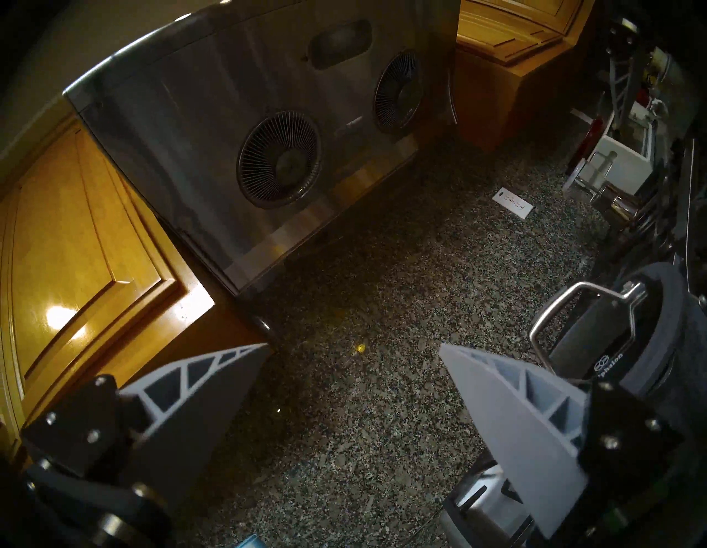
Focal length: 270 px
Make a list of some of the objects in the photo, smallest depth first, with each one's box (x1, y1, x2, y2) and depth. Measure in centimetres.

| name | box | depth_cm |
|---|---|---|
| stainless steel range hood | [64, 0, 459, 293] | 44.8 |
| wooden cabinet | [457, 0, 562, 65] | 71.3 |
| white card | [492, 187, 534, 219] | 76.4 |

